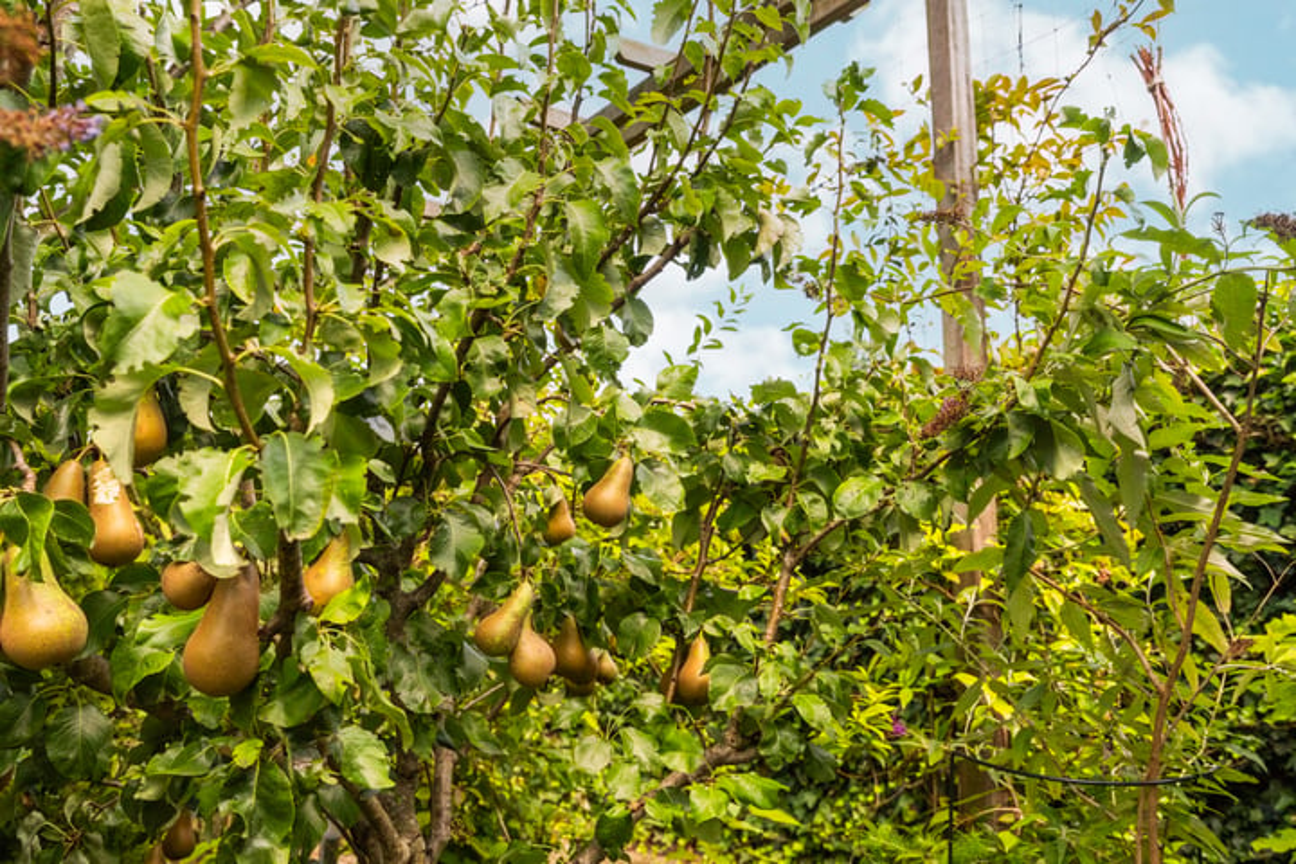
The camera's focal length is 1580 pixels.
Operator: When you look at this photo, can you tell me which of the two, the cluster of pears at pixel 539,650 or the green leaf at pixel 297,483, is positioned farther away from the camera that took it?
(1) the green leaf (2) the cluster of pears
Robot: (2) the cluster of pears
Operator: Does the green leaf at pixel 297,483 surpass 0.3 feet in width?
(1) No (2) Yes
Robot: (1) No
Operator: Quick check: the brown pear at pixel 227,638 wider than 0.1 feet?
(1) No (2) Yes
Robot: (2) Yes
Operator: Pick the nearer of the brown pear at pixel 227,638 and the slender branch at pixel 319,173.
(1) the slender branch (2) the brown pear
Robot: (2) the brown pear
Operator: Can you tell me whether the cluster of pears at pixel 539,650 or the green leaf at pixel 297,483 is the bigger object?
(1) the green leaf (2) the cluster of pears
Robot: (2) the cluster of pears
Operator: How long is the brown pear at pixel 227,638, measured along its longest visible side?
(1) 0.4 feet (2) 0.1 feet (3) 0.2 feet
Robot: (1) 0.4 feet
